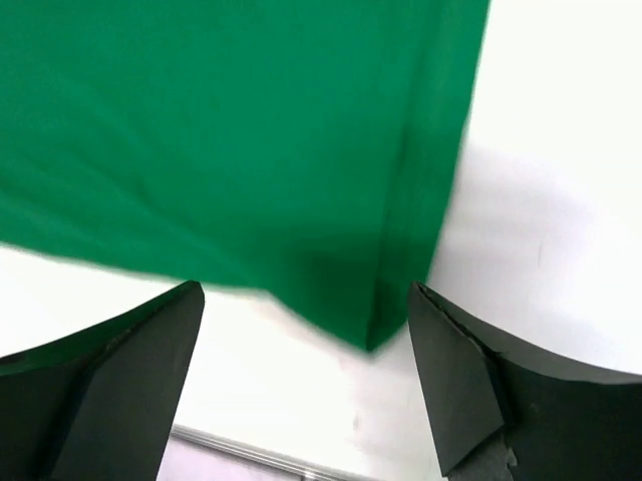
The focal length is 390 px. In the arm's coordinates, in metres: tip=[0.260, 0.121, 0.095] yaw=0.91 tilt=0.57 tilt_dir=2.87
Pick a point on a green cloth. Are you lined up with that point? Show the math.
Green cloth: pixel (264, 144)
Spot straight below the gripper: (345, 224)
Error right in the image ≈ -0.047 m
Error up in the image ≈ 0.044 m
Image right, in the arm's axes = (cos(yaw), sin(yaw)) = (cos(0.91), sin(0.91)) = (0.614, 0.790)
Image up, in the arm's axes = (-sin(yaw), cos(yaw)) = (-0.790, 0.614)
Move = error right × image right + error up × image up = -0.047 × (0.614, 0.790) + 0.044 × (-0.790, 0.614) = (-0.064, -0.010) m
Goal = tip + move = (0.260, 0.121) + (-0.064, -0.010) = (0.196, 0.111) m
Distance to move = √((-0.064)² + (-0.010)²) = 0.065 m
Lined up (within 0.02 m)? 0.065 ≥ 0.02, so no
